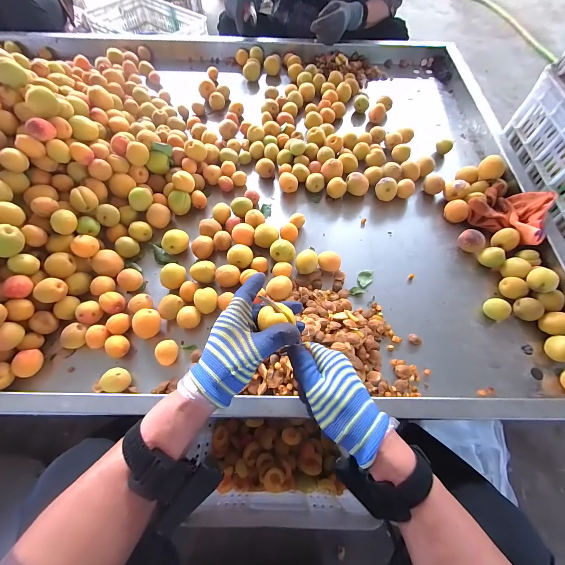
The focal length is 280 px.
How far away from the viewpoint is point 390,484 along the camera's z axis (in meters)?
0.265

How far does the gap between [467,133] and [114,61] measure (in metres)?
0.995

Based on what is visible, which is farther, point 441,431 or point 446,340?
point 441,431

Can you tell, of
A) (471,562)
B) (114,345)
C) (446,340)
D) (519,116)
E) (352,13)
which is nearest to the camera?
(471,562)

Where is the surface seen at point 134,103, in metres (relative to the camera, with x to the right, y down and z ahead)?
(-0.357, -0.434, 0.669)

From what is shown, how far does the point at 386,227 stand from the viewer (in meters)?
0.600

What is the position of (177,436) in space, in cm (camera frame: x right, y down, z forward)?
(-10.2, 15.0, 27.8)

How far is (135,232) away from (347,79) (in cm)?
70.9

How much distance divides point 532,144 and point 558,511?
0.840 m

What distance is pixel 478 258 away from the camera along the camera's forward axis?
21.20 inches

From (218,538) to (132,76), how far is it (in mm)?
1195

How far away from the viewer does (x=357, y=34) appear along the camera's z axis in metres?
0.869

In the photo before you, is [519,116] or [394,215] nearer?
[394,215]

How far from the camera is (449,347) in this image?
0.479 metres

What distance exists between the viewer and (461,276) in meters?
0.535

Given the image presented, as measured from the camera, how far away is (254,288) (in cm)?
35.0

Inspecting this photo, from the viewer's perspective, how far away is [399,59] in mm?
854

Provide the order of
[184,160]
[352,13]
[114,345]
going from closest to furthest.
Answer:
1. [114,345]
2. [184,160]
3. [352,13]

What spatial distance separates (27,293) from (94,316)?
3.77 inches

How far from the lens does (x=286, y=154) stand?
636 mm

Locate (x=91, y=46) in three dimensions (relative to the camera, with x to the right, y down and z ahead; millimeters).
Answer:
(-608, -755, 881)

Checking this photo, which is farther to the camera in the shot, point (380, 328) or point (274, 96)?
point (274, 96)

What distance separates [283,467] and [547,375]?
1.688 ft
